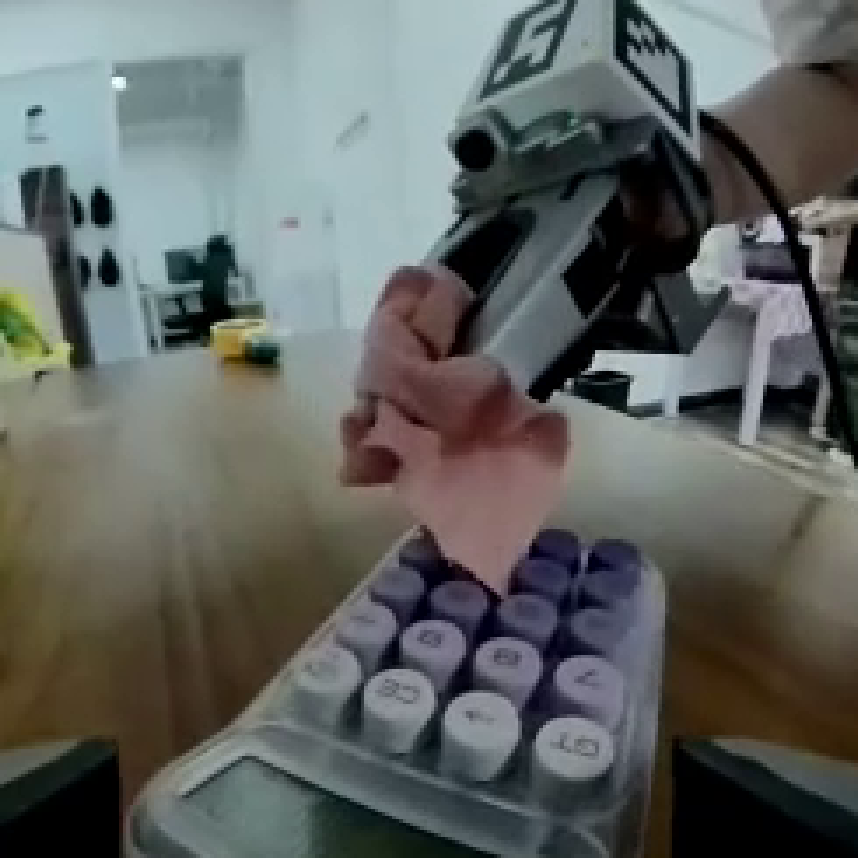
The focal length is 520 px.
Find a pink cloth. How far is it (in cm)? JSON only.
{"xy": [474, 457], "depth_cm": 15.2}
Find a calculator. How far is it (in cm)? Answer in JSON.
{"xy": [418, 824], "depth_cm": 8.9}
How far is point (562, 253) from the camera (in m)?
0.160
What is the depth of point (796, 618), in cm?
17.5
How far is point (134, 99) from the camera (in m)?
3.055
